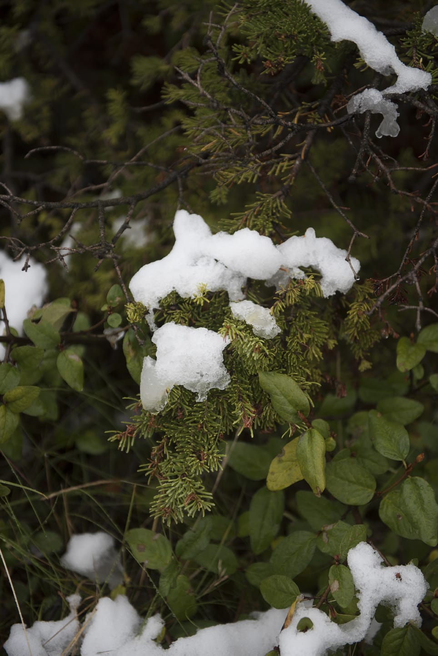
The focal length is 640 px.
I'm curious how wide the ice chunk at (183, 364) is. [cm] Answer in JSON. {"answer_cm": 6.0}
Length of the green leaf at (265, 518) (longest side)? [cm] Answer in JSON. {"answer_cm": 4.6}
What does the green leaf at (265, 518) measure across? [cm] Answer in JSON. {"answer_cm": 2.3}
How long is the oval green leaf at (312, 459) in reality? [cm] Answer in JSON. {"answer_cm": 3.9}
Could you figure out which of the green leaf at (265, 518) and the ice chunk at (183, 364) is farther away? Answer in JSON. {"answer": "green leaf"}
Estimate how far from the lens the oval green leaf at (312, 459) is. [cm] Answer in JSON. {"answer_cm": 37.3}
